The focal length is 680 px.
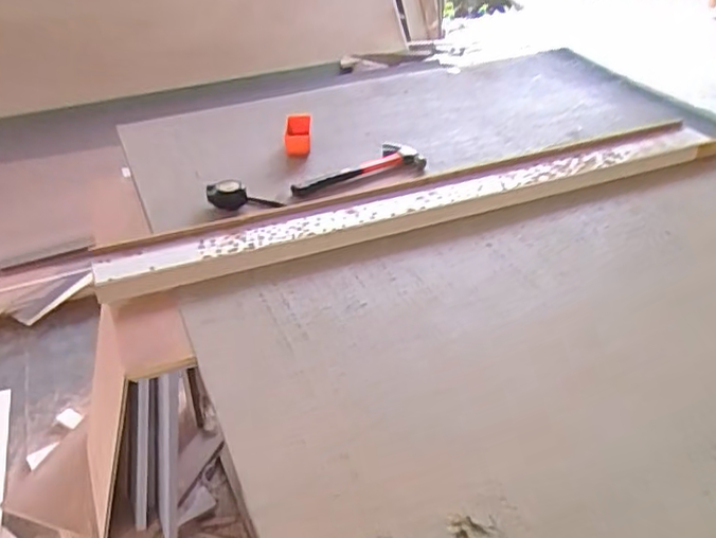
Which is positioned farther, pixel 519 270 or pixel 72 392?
pixel 72 392

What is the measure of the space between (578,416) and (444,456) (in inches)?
6.66

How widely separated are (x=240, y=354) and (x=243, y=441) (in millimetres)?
149

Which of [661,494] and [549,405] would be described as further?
[549,405]

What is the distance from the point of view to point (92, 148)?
2.699m

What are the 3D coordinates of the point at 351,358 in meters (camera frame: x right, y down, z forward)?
(-0.009, 0.113, 0.861)

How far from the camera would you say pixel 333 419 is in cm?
76.9

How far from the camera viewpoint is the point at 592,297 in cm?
98.0

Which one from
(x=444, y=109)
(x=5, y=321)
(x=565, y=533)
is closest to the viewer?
(x=565, y=533)

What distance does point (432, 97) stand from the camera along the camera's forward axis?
1.733m

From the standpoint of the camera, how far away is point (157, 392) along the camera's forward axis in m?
1.451

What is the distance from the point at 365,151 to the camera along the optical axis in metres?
1.563

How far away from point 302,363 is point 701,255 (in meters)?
0.657

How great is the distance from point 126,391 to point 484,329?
0.876 m

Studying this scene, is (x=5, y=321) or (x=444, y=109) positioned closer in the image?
(x=444, y=109)

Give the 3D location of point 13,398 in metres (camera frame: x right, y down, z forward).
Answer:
(-0.971, 0.365, 1.917)

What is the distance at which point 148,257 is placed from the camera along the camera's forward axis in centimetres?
102.6

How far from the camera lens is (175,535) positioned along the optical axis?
1534 mm

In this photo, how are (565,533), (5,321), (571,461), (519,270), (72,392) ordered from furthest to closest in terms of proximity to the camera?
1. (5,321)
2. (72,392)
3. (519,270)
4. (571,461)
5. (565,533)

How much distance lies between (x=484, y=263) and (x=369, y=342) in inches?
10.87

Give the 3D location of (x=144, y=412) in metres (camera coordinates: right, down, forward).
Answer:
(-0.462, 0.311, 1.473)

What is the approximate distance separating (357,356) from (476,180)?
512mm

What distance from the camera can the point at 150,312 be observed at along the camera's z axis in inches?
36.59
